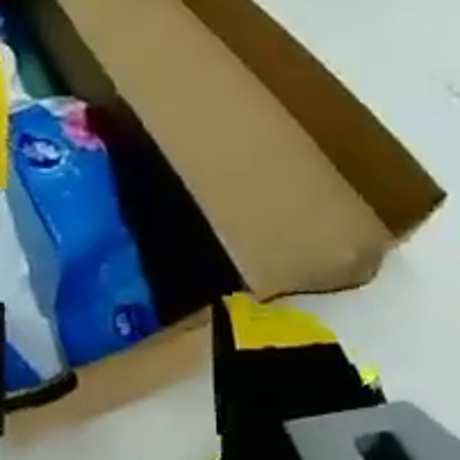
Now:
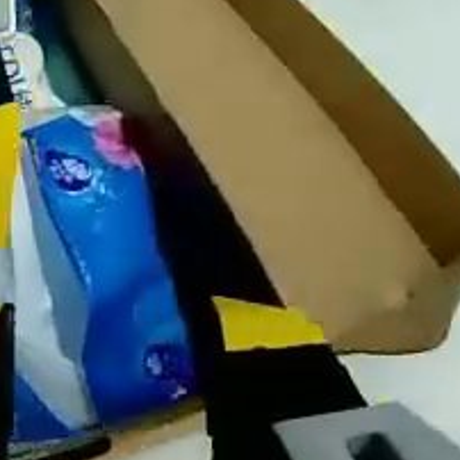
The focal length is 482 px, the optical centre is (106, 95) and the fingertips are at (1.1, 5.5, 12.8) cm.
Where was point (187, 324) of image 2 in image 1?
[151, 287]
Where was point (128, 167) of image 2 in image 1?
[93, 149]
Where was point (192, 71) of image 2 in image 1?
[151, 67]
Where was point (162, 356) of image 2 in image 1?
[130, 316]
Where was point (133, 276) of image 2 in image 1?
[100, 240]
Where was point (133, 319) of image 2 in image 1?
[100, 278]
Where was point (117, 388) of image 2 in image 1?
[87, 342]
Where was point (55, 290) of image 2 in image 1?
[31, 257]
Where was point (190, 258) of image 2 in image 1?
[151, 227]
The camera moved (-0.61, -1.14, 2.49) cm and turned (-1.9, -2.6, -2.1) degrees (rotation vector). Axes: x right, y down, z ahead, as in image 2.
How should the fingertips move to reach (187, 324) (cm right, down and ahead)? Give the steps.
Same point in image 1: (151, 287)
Lens distortion: too large to triangulate
Depth by eye ≈ 15.5 cm
Right of the camera ≈ 2.9 cm
Down from the camera ≈ 8.1 cm
Offset = (right, down, depth) − fingertips = (2.9, 8.1, 15.5) − (1.1, 5.5, 12.8) = (1.8, 2.6, 2.7) cm
Is that point where the fingertips would close? no
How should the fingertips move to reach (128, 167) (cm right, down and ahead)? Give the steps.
Same point in image 1: (93, 149)
Lens distortion: small
Without the rotation = (93, 149) rotated by (1.9, 2.6, 2.1) degrees = (113, 133)
Shift in y = 133 − 167 = -34 px
Pixels from centre = 133 − 95 = 38 px
Depth = (focal length × move down − pixels from centre × move ahead) / shift = (482 × (-1.14) − 38 × 2.49) / (-34) = (-549.48 − 94.62) / (-34) = -644.1 / (-34) = 18.9 cm
Right of the camera = (x − centre x) × depth / focal length = (128 − 106) × 18.9 / 482 = 0.9 cm
Down from the camera = (y − centre y) × depth / focal length = (167 − 95) × 18.9 / 482 = 2.8 cm
Offset = (right, down, depth) − fingertips = (0.9, 2.8, 18.9) − (1.1, 5.5, 12.8) = (-0.2, -2.7, 6.1) cm
Is that point where the fingertips would close? no
